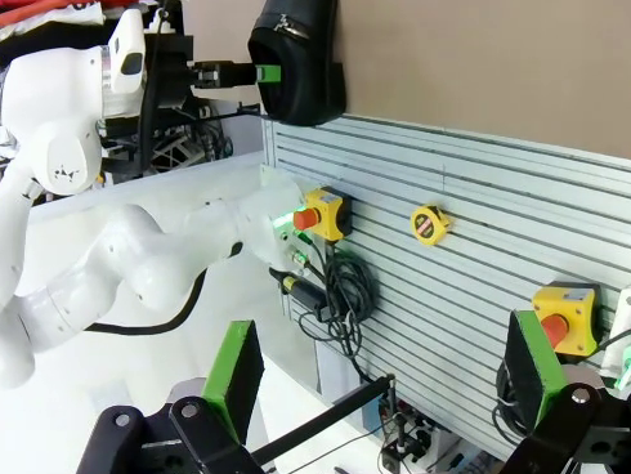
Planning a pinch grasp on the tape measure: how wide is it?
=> approximately 59mm
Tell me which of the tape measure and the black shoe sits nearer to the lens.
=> the black shoe
